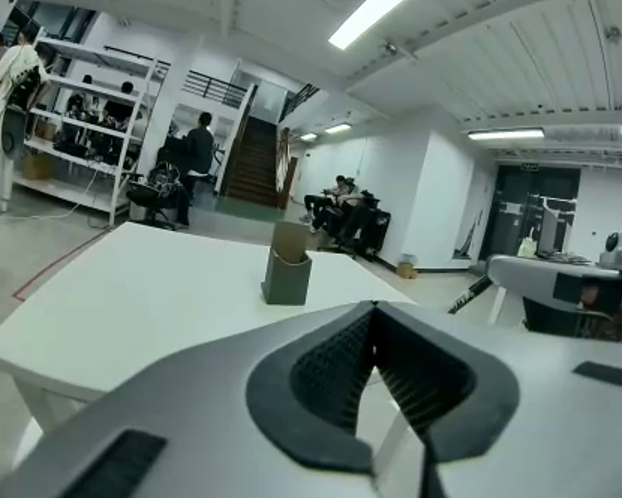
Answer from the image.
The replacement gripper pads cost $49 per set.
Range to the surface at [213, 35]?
roughly 2.25 m
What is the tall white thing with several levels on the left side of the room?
A shelving unit
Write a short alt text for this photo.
A gripper's view of a small open container on a white table, with people and a staircase in the background of a workshop.
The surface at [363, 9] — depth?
roughly 1.09 m
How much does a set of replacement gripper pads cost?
$49
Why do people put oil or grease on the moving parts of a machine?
It reduces friction, so the parts move smoothly and wear out more slowly.
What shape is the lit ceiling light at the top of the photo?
A long rectangle
